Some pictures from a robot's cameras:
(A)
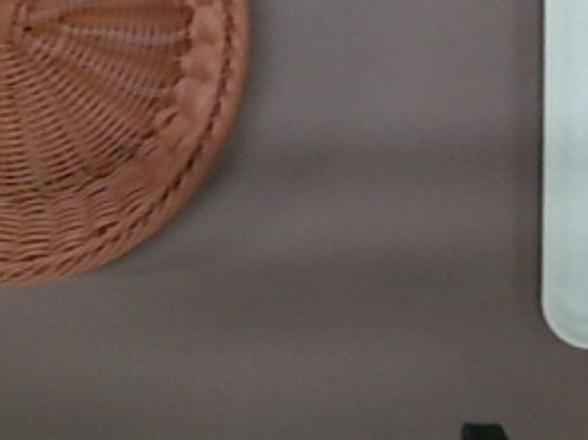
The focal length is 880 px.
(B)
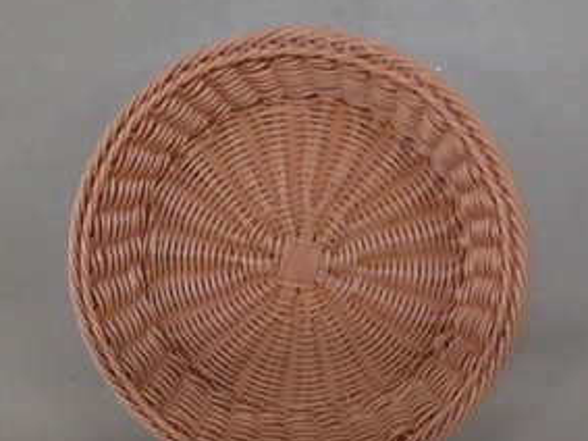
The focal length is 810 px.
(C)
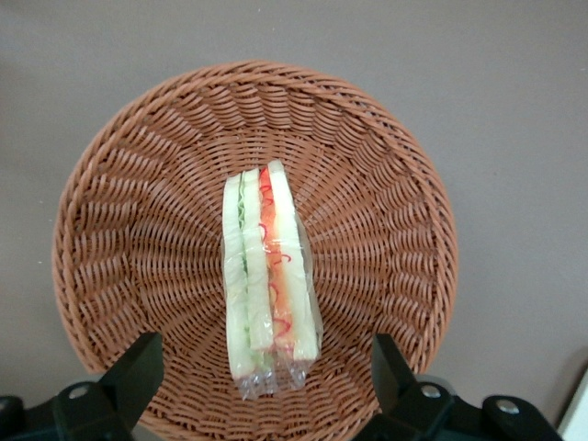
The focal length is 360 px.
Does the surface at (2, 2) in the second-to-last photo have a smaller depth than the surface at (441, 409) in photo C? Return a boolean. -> False
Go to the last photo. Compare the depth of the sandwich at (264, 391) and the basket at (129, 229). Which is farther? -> basket
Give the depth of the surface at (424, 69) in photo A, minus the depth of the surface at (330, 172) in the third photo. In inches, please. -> 8.6
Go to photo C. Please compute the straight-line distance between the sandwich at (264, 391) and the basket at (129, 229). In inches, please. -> 7.0
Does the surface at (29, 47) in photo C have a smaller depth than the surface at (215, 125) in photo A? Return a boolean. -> True
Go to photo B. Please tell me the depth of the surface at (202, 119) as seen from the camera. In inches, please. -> 21.5
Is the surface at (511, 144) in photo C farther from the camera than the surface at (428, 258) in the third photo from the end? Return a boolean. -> False
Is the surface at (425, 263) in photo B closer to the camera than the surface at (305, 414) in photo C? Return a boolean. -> False
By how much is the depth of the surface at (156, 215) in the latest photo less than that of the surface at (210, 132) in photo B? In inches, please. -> 10.3
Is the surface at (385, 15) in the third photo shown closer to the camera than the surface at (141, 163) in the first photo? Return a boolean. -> True
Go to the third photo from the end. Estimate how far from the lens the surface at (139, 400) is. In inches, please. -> 22.7
